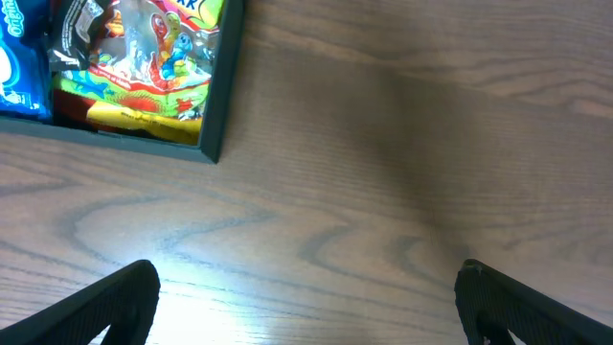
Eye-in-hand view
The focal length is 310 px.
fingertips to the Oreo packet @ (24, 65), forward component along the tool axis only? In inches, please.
Along the gripper's pointing direction, the Oreo packet @ (24, 65) lies ahead of the fingertips by 6.6 in.
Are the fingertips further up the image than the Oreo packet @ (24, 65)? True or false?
False.
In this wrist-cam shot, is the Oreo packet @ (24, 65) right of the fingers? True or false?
false
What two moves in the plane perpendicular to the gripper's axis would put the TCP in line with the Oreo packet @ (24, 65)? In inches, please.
To center the Oreo packet @ (24, 65) on the tool axis, the gripper moves 8.3 in to the left and 1.9 in up.
